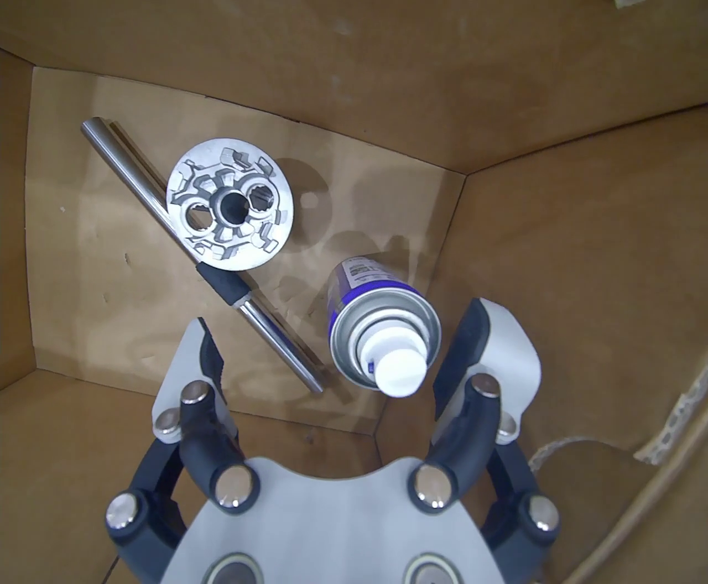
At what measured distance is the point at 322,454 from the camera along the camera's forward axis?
20.3 centimetres

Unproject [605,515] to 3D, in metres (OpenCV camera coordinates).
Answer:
(0.071, 0.060, 0.065)

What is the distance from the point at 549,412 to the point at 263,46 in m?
0.165

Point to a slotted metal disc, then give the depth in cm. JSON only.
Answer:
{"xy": [229, 213], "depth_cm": 12.4}

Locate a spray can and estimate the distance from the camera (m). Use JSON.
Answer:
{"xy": [381, 326], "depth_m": 0.096}

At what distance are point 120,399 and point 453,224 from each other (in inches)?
10.68

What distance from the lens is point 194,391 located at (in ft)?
0.262

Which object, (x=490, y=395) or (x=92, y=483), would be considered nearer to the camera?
(x=490, y=395)

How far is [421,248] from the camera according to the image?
0.191m

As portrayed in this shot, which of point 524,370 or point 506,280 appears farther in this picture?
point 506,280

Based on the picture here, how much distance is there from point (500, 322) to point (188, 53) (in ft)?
0.537

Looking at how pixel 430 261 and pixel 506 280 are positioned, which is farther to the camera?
pixel 430 261

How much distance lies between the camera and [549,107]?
0.082m

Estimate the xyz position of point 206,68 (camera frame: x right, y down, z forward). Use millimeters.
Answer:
(-65, -105, 116)

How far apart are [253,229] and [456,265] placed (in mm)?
121

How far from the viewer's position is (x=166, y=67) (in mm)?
123

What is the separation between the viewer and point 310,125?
0.162 m

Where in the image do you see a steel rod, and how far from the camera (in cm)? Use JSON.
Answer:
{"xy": [271, 332], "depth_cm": 18.8}

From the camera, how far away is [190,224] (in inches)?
4.86

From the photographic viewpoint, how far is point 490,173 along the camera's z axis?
5.96 inches
